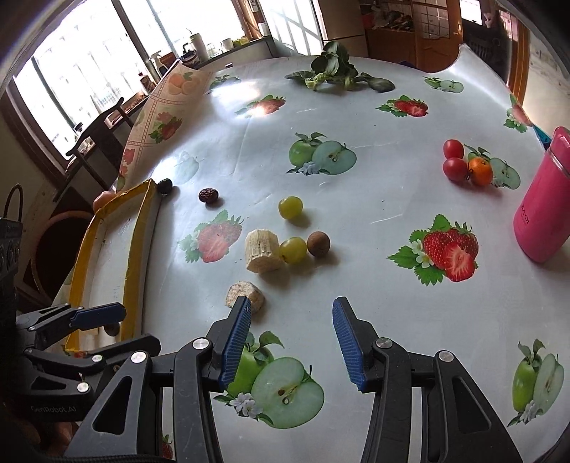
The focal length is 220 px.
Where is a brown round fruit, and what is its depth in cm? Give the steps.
Pixel: (317, 242)
Opposite edges: (318, 231), (318, 257)
Size in pixels = 257 - 231 = 26 px
Actual size ≈ 2.3 cm
Depth = focal length * actual size / size in pixels = 220 * 2.3 / 26 = 19.5 cm
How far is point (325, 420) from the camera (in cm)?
12.2
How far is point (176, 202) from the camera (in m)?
0.317
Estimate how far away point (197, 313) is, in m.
0.207
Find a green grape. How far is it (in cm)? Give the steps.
Pixel: (291, 249)
Opposite edges: (279, 250), (306, 250)
Size in pixels = 306 - 279 = 27 px
Actual size ≈ 2.5 cm
Depth = focal length * actual size / size in pixels = 220 * 2.5 / 27 = 20.4 cm
